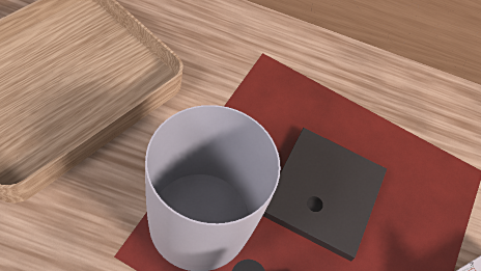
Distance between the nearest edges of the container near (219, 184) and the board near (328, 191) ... 0.010 metres
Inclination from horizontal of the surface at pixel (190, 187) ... 0°
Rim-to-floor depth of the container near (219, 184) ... 0.103 metres
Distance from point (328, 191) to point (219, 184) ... 0.099 metres
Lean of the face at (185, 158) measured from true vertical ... 3°
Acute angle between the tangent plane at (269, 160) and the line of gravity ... 1°
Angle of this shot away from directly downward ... 32°
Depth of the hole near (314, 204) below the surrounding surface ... 0.007 metres
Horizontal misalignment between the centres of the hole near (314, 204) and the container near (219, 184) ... 0.102 metres
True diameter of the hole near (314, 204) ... 0.015 metres
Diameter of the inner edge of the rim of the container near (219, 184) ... 0.090 metres
